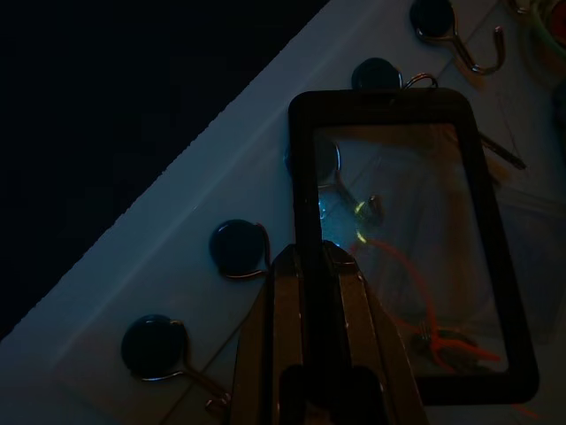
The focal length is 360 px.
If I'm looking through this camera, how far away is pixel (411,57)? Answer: It's 6.0 in away.
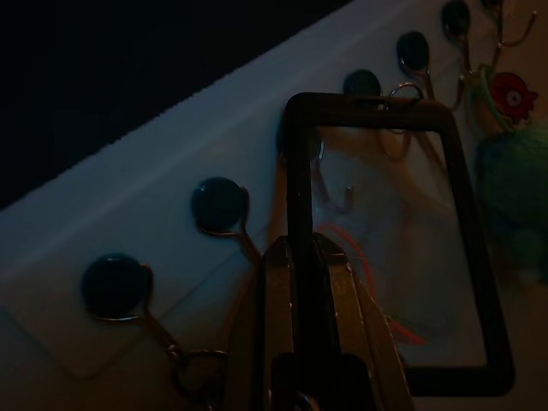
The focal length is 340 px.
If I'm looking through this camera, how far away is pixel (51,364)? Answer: It's 3.9 in away.
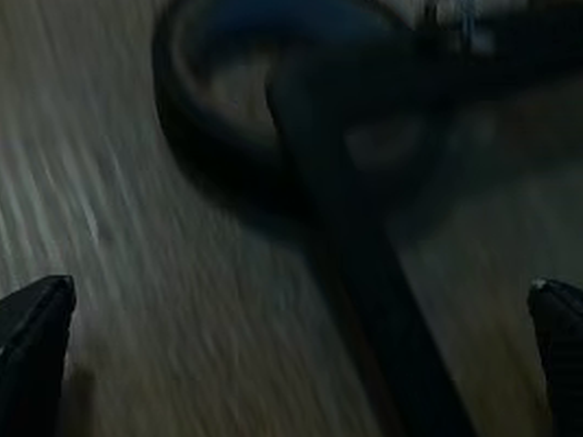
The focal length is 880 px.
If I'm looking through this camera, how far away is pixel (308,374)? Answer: It's 4.8 in away.
